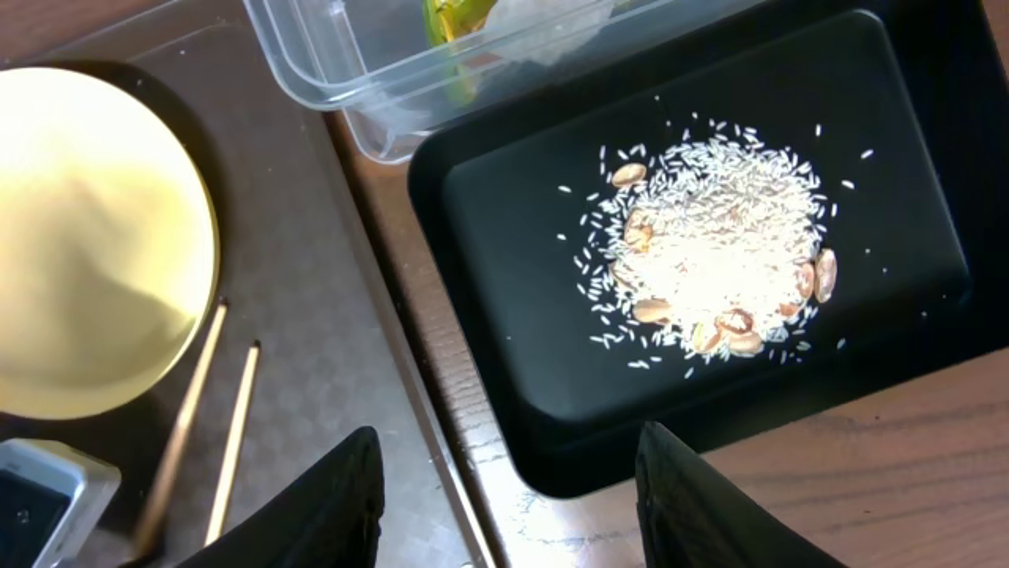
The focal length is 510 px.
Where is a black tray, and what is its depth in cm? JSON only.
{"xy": [880, 70], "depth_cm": 26.7}
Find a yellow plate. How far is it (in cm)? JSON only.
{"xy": [106, 210], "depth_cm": 28.4}
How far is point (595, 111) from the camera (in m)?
0.272
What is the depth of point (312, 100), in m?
0.180
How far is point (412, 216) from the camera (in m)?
0.282
